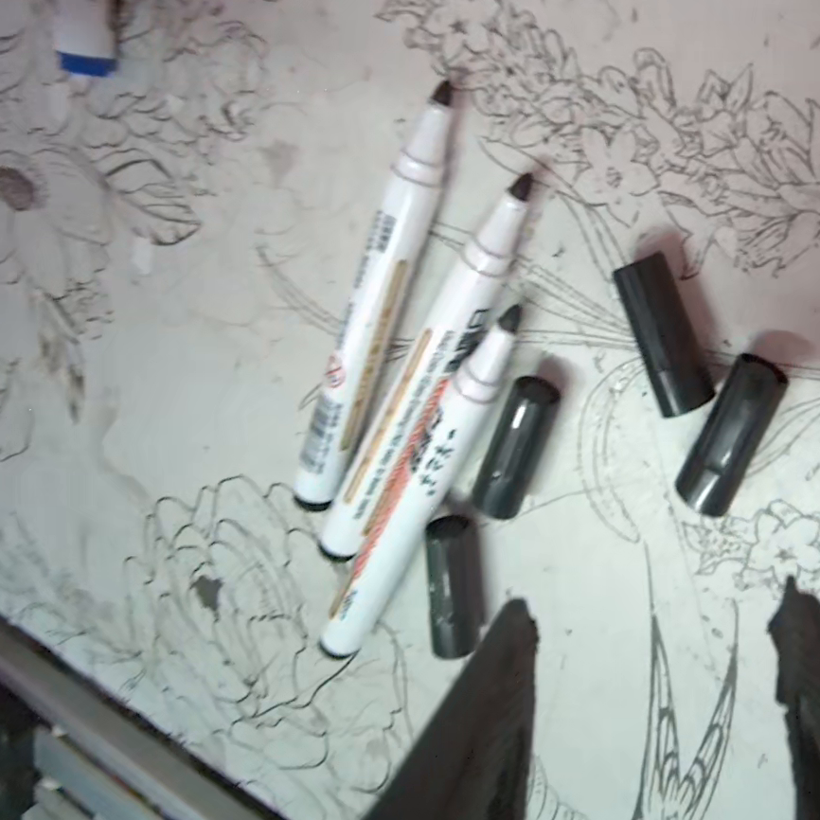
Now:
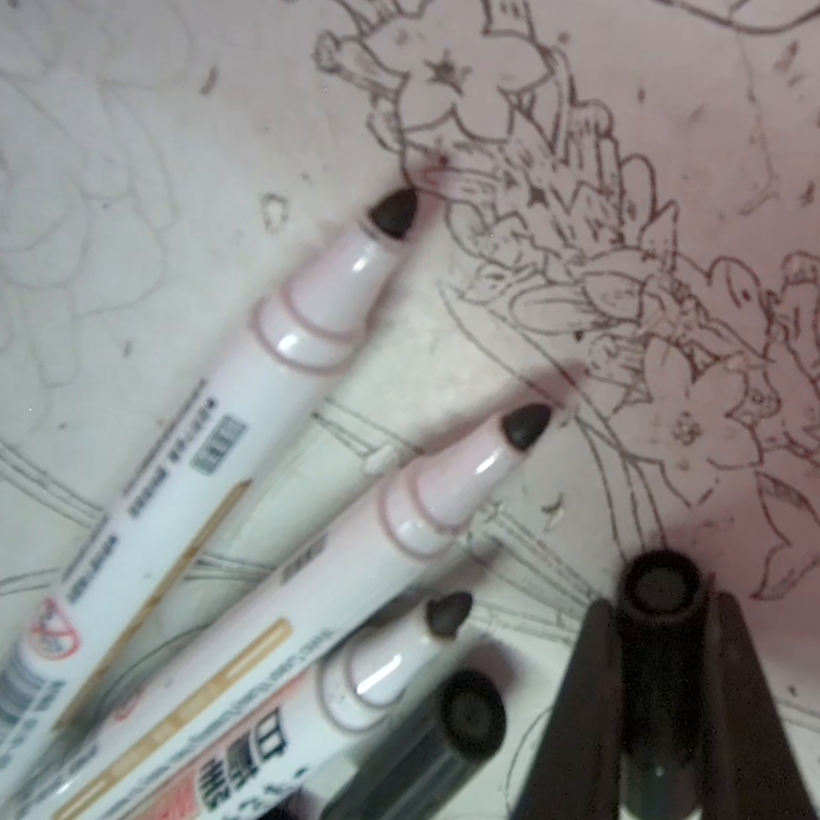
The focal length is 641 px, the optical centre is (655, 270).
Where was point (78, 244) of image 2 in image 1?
[327, 177]
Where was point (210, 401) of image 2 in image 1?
[380, 213]
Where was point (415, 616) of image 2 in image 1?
[494, 326]
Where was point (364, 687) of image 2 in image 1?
[476, 373]
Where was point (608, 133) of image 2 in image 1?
[533, 25]
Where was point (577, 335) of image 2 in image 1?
[545, 141]
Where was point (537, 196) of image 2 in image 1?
[510, 71]
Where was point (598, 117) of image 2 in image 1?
[527, 19]
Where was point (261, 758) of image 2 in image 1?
[433, 430]
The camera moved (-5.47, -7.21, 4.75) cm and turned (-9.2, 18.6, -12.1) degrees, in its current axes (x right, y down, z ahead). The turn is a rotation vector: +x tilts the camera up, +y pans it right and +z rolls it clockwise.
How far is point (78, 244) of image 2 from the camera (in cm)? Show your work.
In image 1: (327, 177)
Lens distortion: small
Without the rotation = (327, 177) rotated by (9.2, -18.6, 12.1) degrees = (22, -91)
Shift in y = -91 − 244 = -335 px
Pixels from centre = -91 − 270 = -361 px
Depth = (focal length × move down − pixels from centre × move ahead) ÷ shift = (641 × (-7.21) − (-361) × 4.75) ÷ (-335) = (-4621.61 − (-1714.75)) ÷ (-335) = -2906.86 ÷ (-335) = 8.7 cm
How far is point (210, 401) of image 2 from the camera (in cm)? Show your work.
In image 1: (380, 213)
Lens distortion: small, but non-square pixels can throw off triangulation
Depth ≈ 8.0 cm
